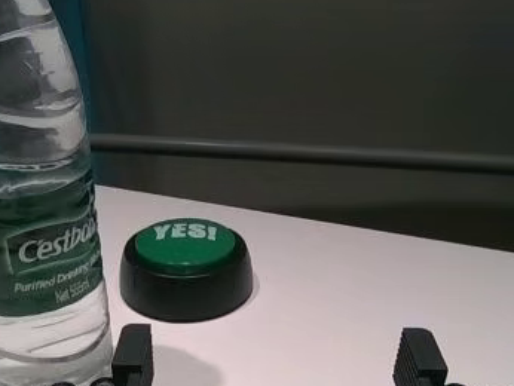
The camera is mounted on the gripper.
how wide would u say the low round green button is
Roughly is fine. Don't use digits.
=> Eight centimetres
